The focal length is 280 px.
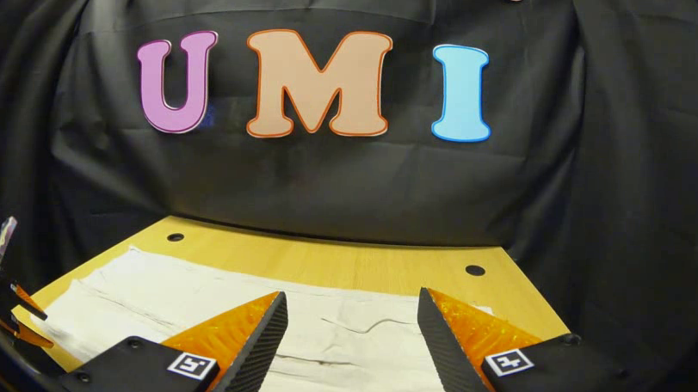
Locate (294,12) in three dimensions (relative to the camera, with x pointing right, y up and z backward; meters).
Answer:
(-0.142, 0.529, -0.551)

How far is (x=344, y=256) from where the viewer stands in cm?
69.0

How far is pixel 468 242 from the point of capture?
30.05 inches

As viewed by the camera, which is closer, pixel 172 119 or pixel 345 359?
pixel 345 359

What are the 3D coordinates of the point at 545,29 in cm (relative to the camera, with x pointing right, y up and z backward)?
(66.1, 61.4, -57.9)

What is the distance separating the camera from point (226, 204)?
711 millimetres

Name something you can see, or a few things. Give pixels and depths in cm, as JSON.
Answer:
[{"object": "trousers", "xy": [334, 367], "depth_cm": 33.1}, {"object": "tabletop", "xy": [351, 266], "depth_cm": 65.2}]

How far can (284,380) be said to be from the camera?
29.4 centimetres

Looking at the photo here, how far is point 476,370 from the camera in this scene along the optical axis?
2.74 inches

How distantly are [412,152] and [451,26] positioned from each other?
16.84 inches

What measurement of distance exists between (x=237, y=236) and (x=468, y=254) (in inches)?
25.50

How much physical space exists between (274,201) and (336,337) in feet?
1.42

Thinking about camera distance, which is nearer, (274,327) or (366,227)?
(274,327)

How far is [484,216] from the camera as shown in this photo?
2.376ft

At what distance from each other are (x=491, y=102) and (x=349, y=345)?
0.72m

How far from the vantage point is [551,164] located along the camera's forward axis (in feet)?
2.24

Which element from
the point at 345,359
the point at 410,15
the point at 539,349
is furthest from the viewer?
the point at 410,15

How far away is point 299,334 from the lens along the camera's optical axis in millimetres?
398
